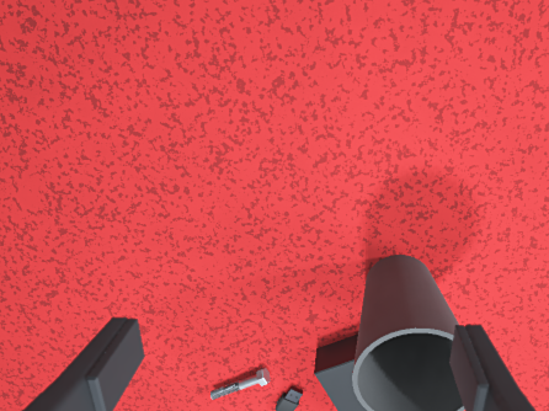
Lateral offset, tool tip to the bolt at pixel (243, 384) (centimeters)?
7.1 centimeters left, more or less.
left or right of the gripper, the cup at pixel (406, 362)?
Right, judging by the image.
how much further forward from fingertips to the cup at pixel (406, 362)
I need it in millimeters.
About 131 millimeters, forward only.
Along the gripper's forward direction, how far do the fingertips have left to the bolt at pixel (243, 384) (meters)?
0.176 meters or so.
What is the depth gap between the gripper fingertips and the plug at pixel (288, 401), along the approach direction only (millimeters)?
I'd say 178 millimeters.
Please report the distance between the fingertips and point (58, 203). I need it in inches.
It's 10.9 inches.
